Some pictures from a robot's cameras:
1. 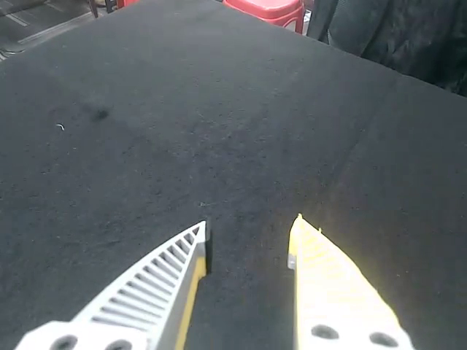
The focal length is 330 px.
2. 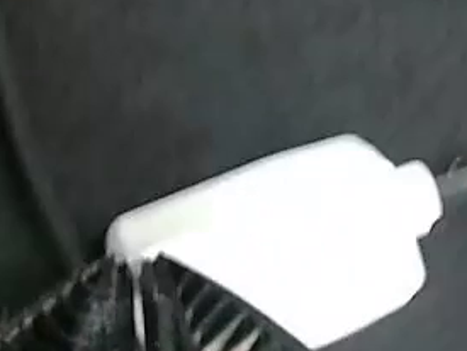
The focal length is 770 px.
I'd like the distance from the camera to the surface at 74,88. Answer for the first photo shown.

~361 mm

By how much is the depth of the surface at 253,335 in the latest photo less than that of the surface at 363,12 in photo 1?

499 mm

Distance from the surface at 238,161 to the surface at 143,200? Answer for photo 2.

~20 mm

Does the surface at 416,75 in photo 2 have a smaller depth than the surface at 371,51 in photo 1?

Yes

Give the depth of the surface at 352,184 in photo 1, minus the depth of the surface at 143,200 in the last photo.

171 mm

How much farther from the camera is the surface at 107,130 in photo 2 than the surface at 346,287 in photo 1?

43 mm

